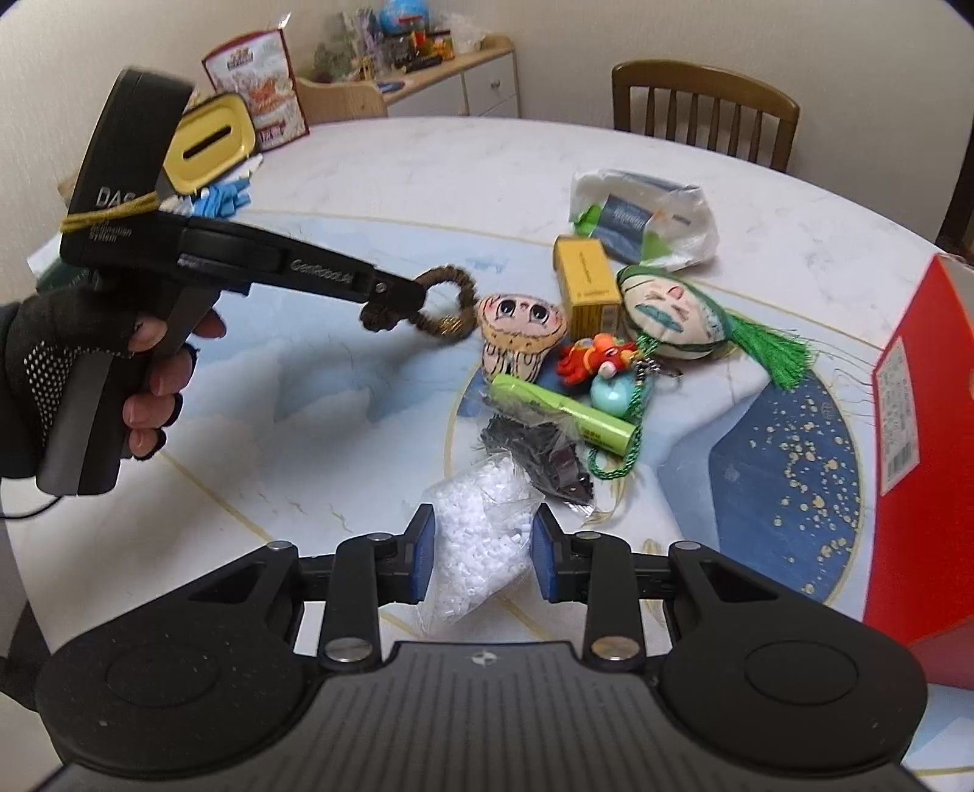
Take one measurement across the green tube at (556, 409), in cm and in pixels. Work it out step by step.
Actual size ≈ 7.9 cm
Edges: (493, 381), (630, 442)
Size in pixels = √((630 − 493)² + (442 − 381)²) = 150 px
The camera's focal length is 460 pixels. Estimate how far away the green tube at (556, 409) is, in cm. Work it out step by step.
Depth = focal length × actual size ÷ size in pixels = 460 × 7.9 ÷ 150 = 24.2 cm
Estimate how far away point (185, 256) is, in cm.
13.1
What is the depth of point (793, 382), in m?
0.240
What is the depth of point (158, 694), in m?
0.038
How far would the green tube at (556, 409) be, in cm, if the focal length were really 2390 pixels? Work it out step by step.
Depth = focal length × actual size ÷ size in pixels = 2390 × 7.9 ÷ 150 = 125.9 cm
